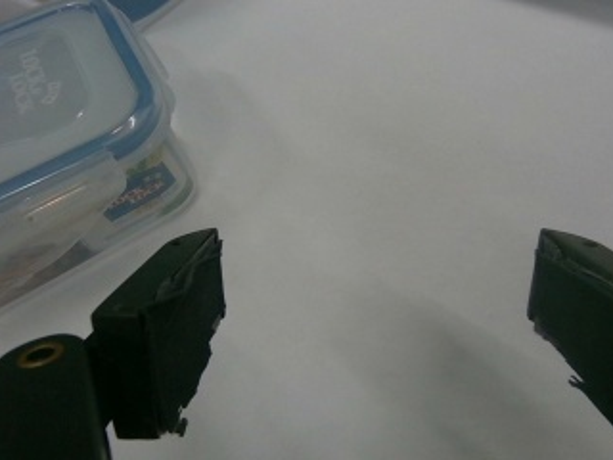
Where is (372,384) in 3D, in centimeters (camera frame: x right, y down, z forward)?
(2.0, 4.7, 12.7)

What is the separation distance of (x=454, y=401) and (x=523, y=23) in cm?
18.1

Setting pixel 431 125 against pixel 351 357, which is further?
pixel 431 125

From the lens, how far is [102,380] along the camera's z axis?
0.07 metres

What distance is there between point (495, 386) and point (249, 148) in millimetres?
131

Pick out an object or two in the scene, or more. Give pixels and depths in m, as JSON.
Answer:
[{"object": "small container", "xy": [41, 144], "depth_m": 0.128}]

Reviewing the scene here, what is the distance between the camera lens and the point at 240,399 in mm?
132

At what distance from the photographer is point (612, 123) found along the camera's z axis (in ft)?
0.52

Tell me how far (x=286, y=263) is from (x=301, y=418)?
52 millimetres

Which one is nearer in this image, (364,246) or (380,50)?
(364,246)

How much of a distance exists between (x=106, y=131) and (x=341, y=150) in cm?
8.8

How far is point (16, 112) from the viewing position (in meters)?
0.14

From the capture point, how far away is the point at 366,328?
136 mm

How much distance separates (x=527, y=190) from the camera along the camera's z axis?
150mm

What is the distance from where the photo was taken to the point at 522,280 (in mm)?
133

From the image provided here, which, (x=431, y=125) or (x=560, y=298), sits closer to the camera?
(x=560, y=298)

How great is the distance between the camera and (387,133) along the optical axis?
0.574 feet

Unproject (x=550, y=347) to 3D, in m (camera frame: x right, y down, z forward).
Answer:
(0.075, 0.036, 0.121)
